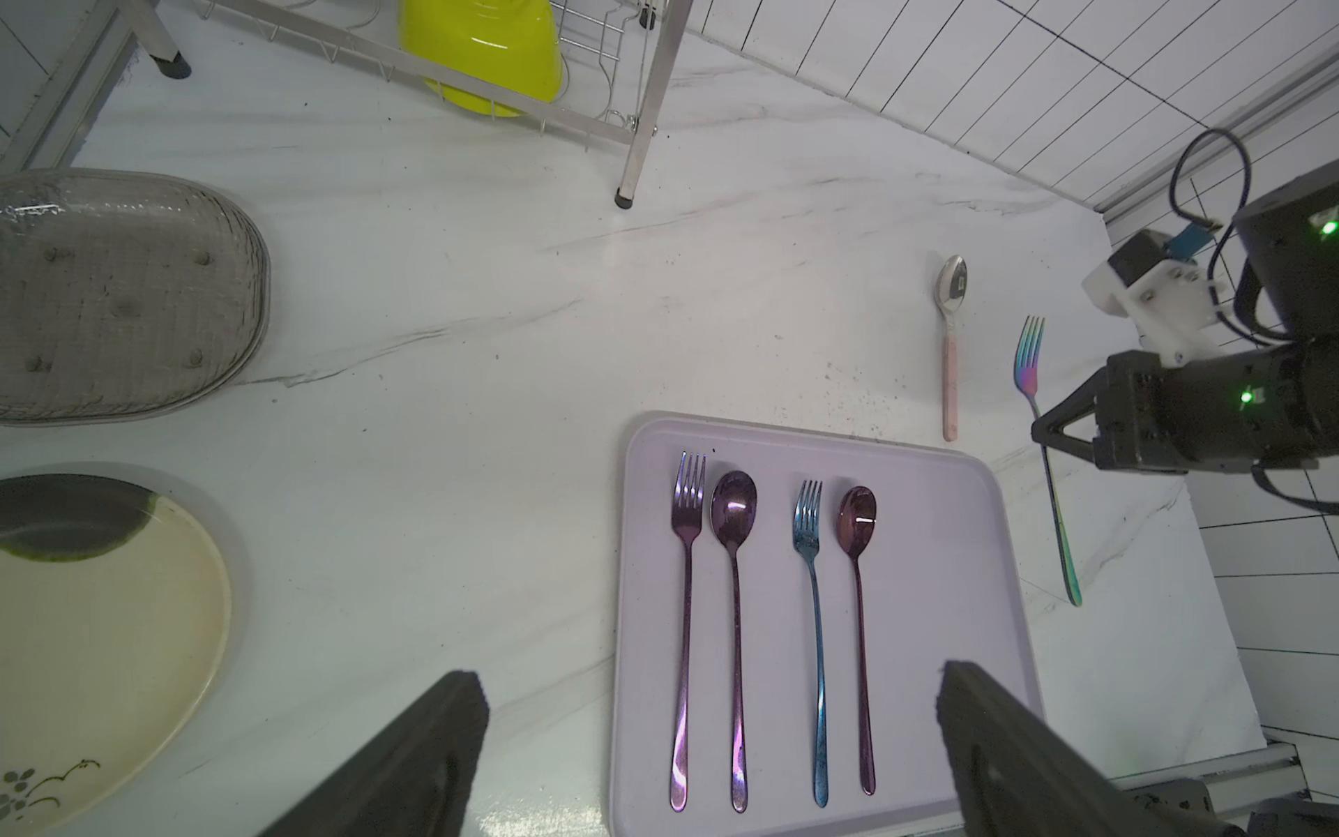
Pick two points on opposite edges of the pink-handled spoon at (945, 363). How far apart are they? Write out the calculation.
Physical span ≈ 19.4 cm
Edges: (942, 428), (952, 256)
Span in pixels = √((952 − 942)² + (428 − 256)²) = 172 px
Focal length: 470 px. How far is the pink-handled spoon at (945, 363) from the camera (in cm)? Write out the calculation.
Distance = focal length × physical span ÷ span in pixels = 470 × 19.4 ÷ 172 = 53.0 cm
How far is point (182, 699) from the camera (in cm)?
22.9
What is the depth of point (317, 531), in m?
0.273
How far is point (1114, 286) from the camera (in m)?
0.284
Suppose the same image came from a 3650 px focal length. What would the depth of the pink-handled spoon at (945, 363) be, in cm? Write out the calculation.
Distance = focal length × physical span ÷ span in pixels = 3650 × 19.4 ÷ 172 = 411.7 cm
